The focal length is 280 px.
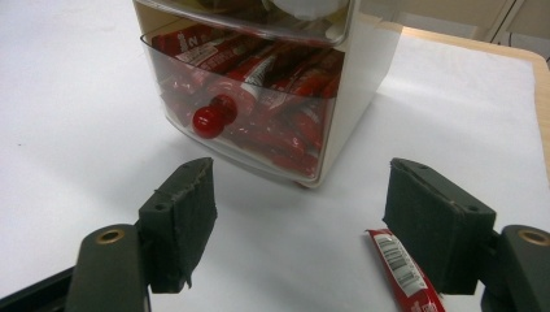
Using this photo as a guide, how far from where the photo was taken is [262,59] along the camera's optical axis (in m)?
0.163

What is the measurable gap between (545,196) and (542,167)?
3.2cm

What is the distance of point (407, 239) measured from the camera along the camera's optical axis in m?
0.085

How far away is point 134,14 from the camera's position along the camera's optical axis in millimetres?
391

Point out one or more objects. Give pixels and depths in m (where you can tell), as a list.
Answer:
- small cream drawer box (362, 59)
- round red knob (209, 121): 0.144 m
- white worktop (78, 130): 0.224 m
- red snack stick packet (404, 273): 0.137 m

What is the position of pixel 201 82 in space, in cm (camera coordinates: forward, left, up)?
(15.6, 4.0, 4.0)

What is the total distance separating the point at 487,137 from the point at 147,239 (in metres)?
0.267

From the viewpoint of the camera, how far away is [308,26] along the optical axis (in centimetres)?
11.6

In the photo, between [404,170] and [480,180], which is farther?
[480,180]

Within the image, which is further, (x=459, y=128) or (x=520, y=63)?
(x=520, y=63)

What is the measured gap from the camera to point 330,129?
136 mm

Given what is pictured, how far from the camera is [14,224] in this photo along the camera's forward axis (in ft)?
0.545

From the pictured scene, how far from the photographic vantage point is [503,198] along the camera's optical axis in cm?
18.8

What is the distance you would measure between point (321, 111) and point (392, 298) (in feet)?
0.332

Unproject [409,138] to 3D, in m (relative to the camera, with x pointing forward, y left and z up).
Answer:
(0.227, -0.109, 0.014)

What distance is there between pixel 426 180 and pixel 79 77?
321mm

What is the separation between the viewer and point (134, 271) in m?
0.054

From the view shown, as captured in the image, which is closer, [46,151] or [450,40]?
[46,151]
